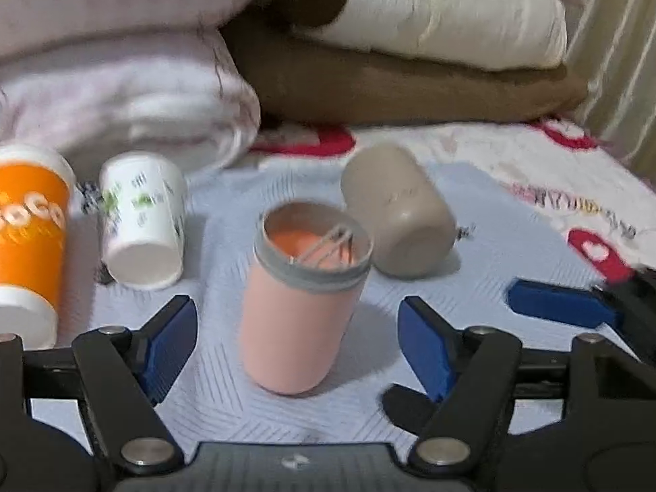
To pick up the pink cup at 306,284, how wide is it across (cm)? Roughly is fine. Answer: About 6 centimetres across.
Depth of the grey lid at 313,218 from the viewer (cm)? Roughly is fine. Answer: 27 centimetres, roughly.
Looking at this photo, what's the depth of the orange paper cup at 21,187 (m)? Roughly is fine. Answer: I'd estimate 0.30 metres.
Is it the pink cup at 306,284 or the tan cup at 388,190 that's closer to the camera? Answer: The pink cup, I think.
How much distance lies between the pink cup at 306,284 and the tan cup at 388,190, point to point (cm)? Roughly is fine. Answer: Around 18 centimetres.
